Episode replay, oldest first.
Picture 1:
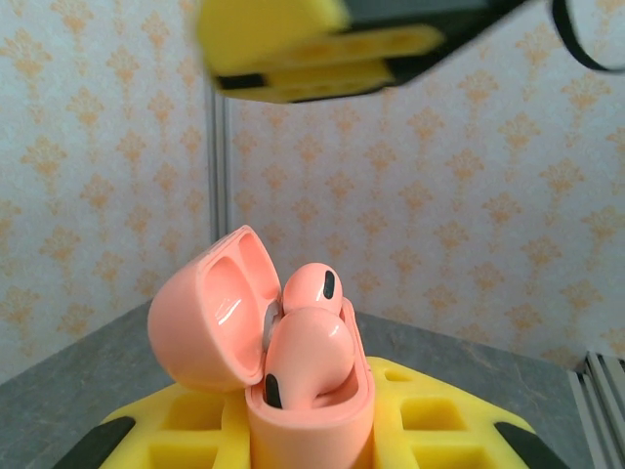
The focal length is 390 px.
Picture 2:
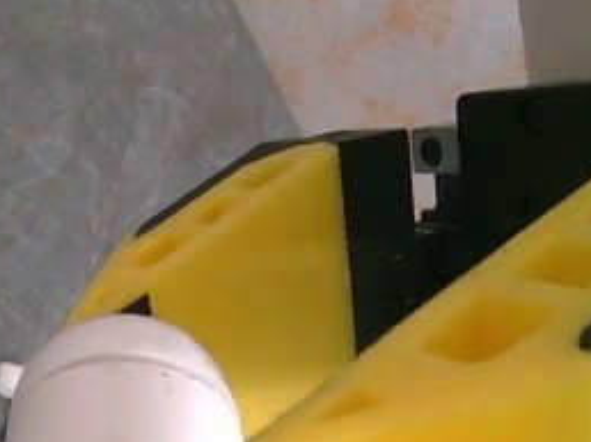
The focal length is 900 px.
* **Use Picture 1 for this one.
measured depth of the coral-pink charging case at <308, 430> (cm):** 5
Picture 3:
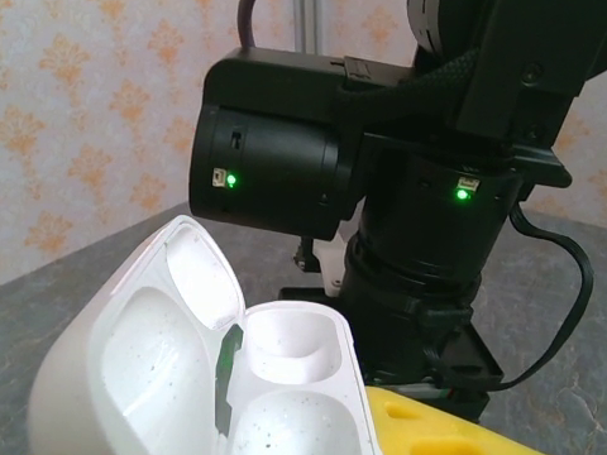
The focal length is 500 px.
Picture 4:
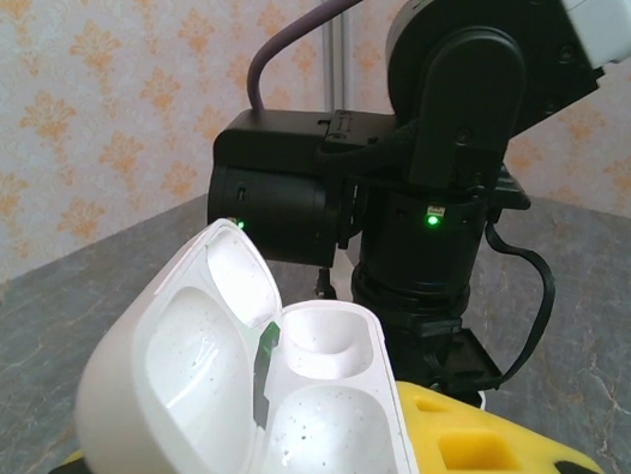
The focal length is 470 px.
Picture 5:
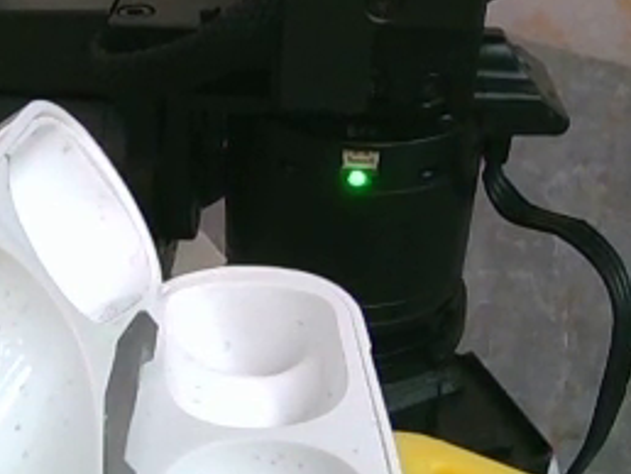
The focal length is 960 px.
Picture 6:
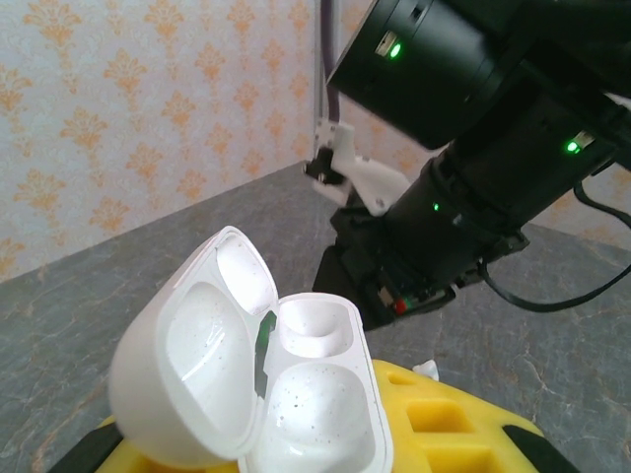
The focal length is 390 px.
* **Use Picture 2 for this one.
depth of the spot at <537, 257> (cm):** 10
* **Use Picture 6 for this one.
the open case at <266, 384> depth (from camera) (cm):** 7
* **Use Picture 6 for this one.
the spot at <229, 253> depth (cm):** 8
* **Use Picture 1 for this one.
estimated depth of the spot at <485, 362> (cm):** 60
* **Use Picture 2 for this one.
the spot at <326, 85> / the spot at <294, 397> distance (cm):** 58
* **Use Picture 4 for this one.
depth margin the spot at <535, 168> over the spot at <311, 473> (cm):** 64
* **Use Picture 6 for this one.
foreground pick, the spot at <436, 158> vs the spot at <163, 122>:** spot at <436, 158>
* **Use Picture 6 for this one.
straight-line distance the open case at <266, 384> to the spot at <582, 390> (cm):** 39
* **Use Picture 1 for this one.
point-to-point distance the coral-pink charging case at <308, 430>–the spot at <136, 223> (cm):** 68
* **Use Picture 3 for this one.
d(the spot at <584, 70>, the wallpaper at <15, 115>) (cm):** 54
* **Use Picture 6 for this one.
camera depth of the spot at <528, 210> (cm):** 18
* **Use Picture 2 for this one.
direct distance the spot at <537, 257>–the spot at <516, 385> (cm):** 2
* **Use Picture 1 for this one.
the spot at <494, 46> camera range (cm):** 57
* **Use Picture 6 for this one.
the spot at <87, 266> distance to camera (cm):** 51
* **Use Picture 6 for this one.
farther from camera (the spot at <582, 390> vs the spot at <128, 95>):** spot at <128, 95>
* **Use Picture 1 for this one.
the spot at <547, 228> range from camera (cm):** 61
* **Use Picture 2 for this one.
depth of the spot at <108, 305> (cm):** 14
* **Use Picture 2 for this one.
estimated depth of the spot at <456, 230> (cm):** 18
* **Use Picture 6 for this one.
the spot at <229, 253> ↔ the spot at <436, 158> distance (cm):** 16
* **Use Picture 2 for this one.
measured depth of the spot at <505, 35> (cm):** 68
